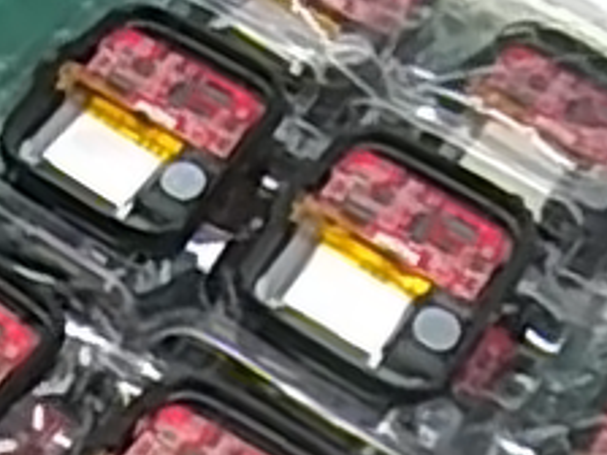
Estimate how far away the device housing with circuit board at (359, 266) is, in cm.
24.7
